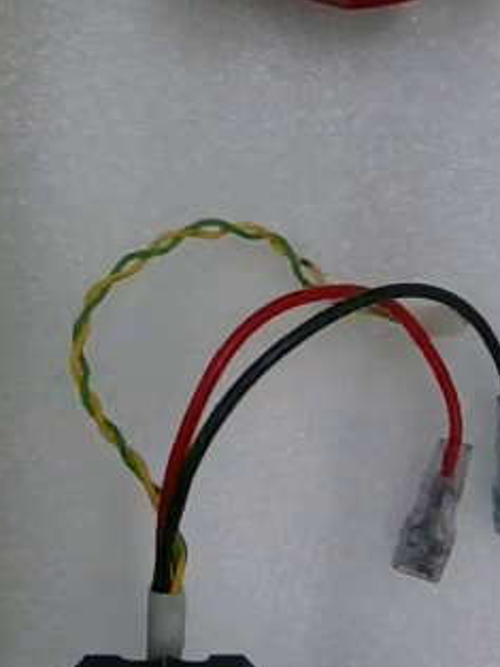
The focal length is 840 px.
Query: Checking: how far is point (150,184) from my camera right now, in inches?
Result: ~5.0 inches
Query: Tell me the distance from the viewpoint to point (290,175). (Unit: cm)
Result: ~12.6 centimetres
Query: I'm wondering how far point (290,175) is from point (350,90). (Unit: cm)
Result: ~1.5 centimetres
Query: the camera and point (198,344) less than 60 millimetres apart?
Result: no
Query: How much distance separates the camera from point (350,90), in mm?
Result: ~123 millimetres
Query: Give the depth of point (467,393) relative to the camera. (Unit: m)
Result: ~0.134 metres
